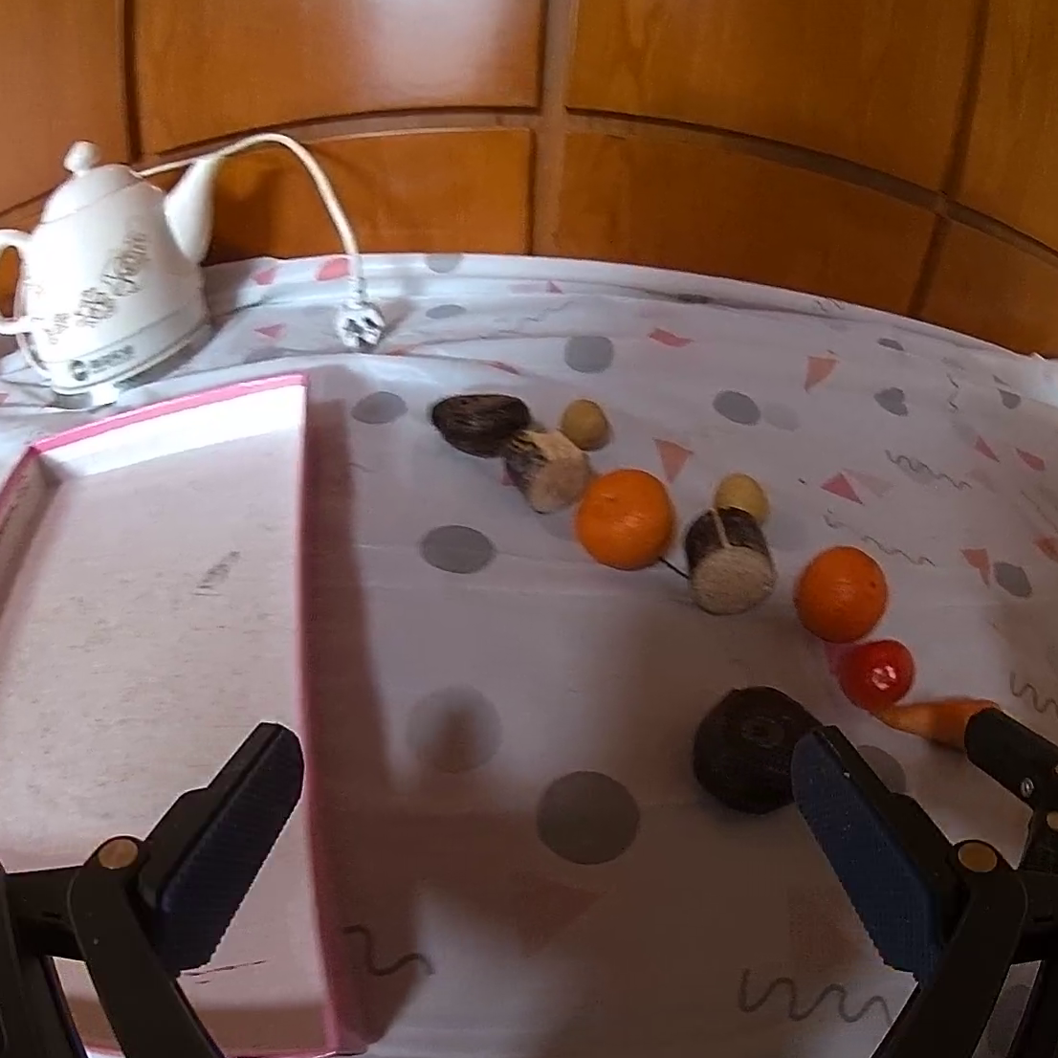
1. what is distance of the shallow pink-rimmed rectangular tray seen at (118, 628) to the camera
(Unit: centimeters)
I'd say 19.4 centimeters.
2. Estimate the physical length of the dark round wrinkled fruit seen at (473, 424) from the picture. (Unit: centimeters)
4.5 centimeters, roughly.
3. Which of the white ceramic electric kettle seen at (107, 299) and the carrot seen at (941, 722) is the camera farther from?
the white ceramic electric kettle
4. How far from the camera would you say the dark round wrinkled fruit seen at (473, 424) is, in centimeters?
26.9 centimeters or so.
